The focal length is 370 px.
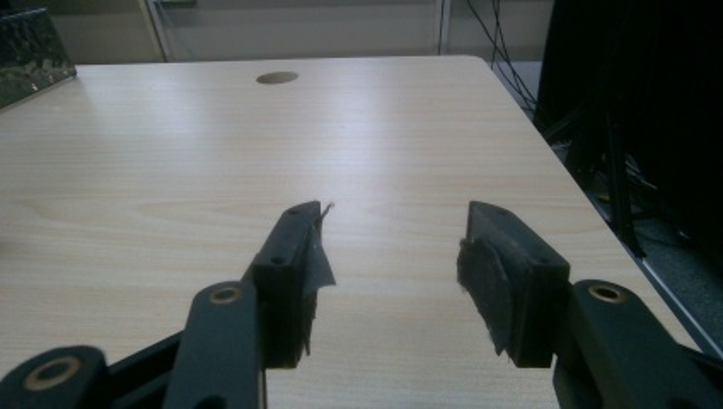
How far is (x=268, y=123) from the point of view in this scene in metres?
0.40

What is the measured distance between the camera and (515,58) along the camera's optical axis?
1.59 m

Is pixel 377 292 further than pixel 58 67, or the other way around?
pixel 58 67

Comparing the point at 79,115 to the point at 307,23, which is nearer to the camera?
the point at 79,115

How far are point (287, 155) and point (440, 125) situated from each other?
157 mm

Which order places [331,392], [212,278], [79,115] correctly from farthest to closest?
1. [79,115]
2. [212,278]
3. [331,392]

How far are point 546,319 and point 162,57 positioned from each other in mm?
2006

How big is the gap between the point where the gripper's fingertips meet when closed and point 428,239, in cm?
13.2

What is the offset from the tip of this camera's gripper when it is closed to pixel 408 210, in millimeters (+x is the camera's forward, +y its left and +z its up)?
(153, -25, 2)

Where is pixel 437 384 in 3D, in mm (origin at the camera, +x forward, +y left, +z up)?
(163, -34, -80)

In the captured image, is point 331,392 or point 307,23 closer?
point 331,392

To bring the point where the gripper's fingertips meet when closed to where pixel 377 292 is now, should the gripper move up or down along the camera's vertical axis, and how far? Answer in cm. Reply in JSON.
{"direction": "down", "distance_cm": 4.2}

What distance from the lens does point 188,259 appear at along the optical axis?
0.23m

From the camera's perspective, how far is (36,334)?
0.19 meters

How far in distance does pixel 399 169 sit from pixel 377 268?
114 millimetres

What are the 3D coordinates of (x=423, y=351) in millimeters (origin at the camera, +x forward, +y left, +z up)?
(176, -30, -70)

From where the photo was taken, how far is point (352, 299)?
0.666ft

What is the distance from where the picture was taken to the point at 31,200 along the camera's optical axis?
29.8 centimetres

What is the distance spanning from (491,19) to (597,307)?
171.0 centimetres

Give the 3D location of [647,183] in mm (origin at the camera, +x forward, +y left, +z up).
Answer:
(1114, -867, 64)

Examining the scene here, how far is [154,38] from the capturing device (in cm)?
163.0

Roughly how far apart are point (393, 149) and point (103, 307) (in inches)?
9.63

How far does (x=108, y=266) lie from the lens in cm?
23.2

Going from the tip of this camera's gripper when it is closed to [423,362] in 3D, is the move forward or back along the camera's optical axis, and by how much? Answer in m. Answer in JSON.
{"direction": "forward", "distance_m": 0.059}

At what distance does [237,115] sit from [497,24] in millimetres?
1438

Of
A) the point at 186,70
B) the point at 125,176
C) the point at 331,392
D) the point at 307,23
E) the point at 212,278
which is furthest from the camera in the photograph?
the point at 307,23

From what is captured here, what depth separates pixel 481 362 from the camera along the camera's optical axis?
0.17 m
